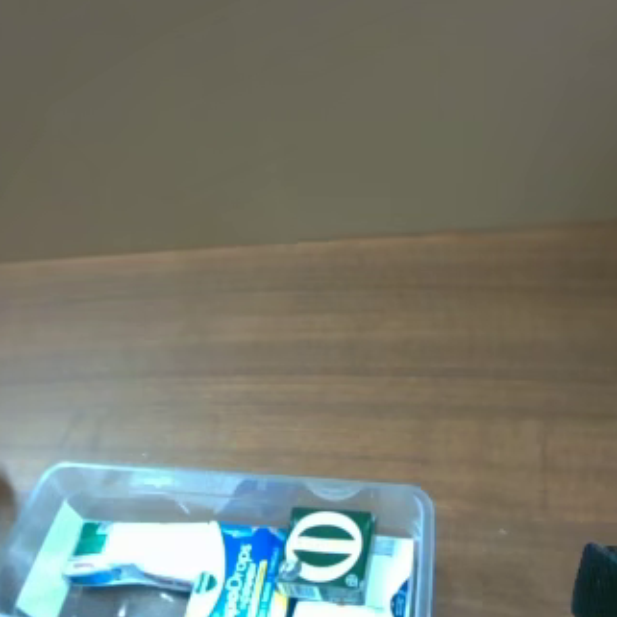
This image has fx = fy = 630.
Prompt: Measure the width of the green Zam-Buk box from the image. Report lengths in cm.
Response: approx. 6.1 centimetres

Prompt: Please determine how far apart the green Zam-Buk box at (x=325, y=566) and the container at (x=223, y=496) are. Report lengths in cm.
Response: approx. 10.5 centimetres

